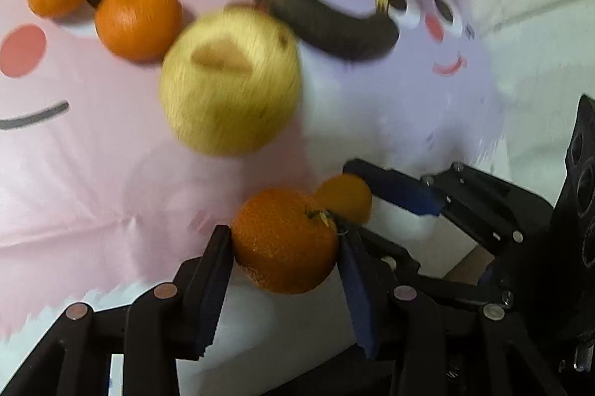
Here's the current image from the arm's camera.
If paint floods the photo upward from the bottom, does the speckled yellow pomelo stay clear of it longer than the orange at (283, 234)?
yes
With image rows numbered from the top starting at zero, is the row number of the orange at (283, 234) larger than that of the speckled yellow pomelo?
yes
